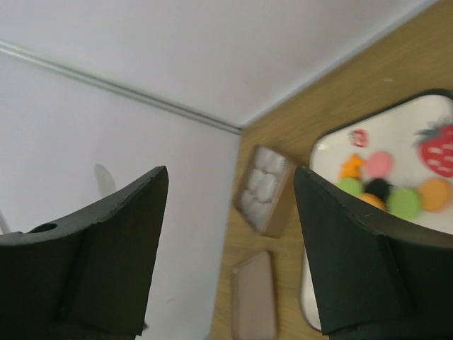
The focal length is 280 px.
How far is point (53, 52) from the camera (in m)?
0.77
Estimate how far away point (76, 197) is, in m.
0.79
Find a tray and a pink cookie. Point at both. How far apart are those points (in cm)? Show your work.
Tray: at (389, 129), depth ≈ 46.3 cm
Pink cookie: at (379, 163), depth ≈ 45.7 cm
Difference in the image plane ≈ 6.1 cm
Depth difference = 46.3 - 45.7 = 0.6 cm
Straight-line distance = sqrt(difference in the image plane^2 + depth difference^2) = sqrt(6.1^2 + 0.6^2) = 6.1 cm
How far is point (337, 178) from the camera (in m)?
0.54
